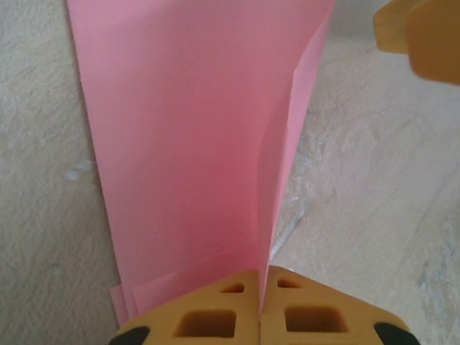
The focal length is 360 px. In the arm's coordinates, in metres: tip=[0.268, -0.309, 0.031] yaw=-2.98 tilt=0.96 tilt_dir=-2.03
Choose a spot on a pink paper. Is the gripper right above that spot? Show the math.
Pink paper: pixel (199, 31)
Going straight down, the gripper lands at: (224, 279)
Offset right in the picture ≈ -0.015 m
Offset up in the picture ≈ 0.076 m
Picture right, in the arm's axes = (cos(yaw), sin(yaw)) = (cos(-2.98), sin(-2.98)) = (-0.987, -0.161)
Picture up, in the arm's axes = (-sin(yaw), cos(yaw)) = (0.161, -0.987)
Move = offset right · picture right + offset up · picture up = -0.015 · (-0.987, -0.161) + 0.076 · (0.161, -0.987) = (0.027, -0.073) m
Goal = tip + move = (0.268, -0.309) + (0.027, -0.073) = (0.295, -0.382) m
Length of the move = √(0.027² + (-0.073)²) = 0.078 m
Lined up (within 0.02 m)? 0.078 ≥ 0.02, so no
